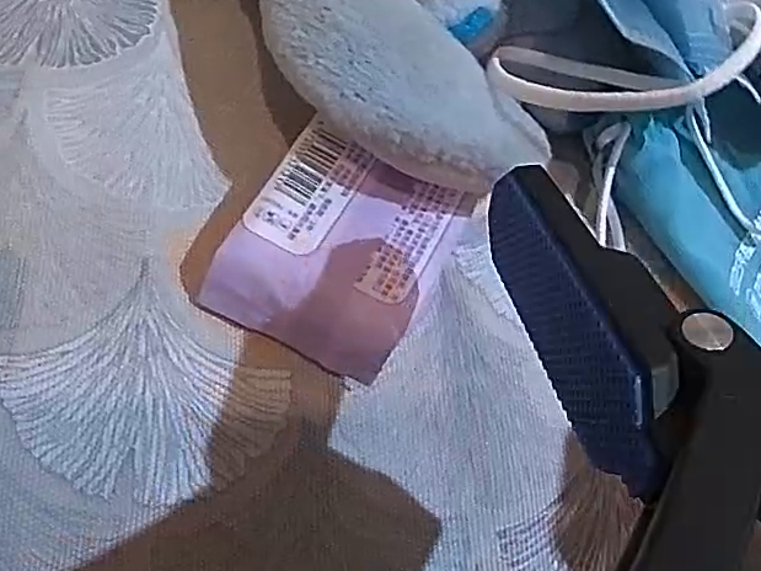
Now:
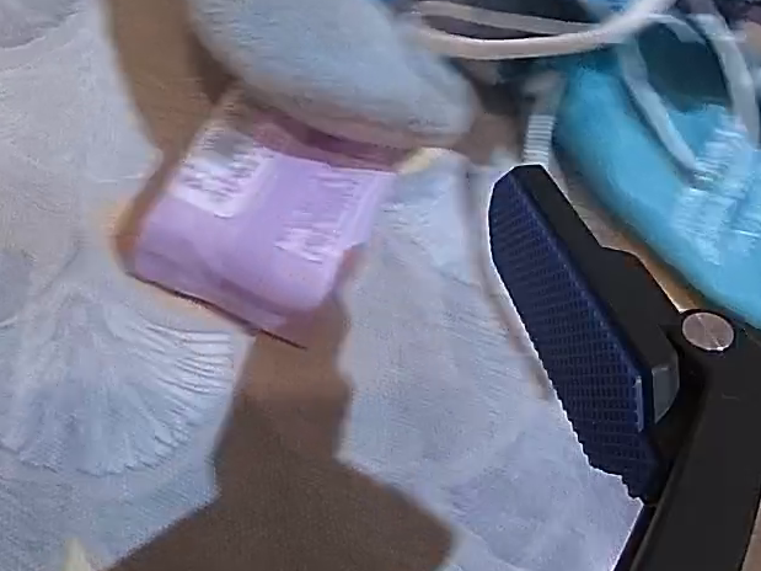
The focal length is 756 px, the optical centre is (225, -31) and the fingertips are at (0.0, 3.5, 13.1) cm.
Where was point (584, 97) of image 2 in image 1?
[650, 150]
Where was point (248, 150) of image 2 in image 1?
[323, 187]
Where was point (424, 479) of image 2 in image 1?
[474, 523]
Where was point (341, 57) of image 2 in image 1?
[425, 98]
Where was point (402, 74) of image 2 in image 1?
[486, 120]
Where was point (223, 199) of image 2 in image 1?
[296, 236]
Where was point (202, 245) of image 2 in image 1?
[273, 281]
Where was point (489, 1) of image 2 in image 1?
[559, 49]
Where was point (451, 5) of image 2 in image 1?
[524, 51]
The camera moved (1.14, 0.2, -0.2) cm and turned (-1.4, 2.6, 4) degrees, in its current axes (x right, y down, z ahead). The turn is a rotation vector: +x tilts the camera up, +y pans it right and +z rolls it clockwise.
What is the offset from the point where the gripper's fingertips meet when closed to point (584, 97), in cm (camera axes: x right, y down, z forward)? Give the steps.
Same point in image 1: (650, 150)
Lens distortion: too large to triangulate
Depth ~ 16.5 cm
Right of the camera ~ 8.6 cm
Down from the camera ~ 3.1 cm
Offset = (right, down, depth) - fingertips = (8.6, 3.1, 16.5) - (0.0, 3.5, 13.1) = (8.6, -0.4, 3.4) cm
Is that point where the fingertips would close? no
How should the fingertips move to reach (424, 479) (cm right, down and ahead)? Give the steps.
Same point in image 1: (474, 523)
Lens distortion: too large to triangulate
Depth ~ 11.5 cm
Right of the camera ~ 3.7 cm
Down from the camera ~ 9.6 cm
Offset = (right, down, depth) - fingertips = (3.7, 9.6, 11.5) - (0.0, 3.5, 13.1) = (3.7, 6.1, -1.6) cm
Is that point where the fingertips would close? no
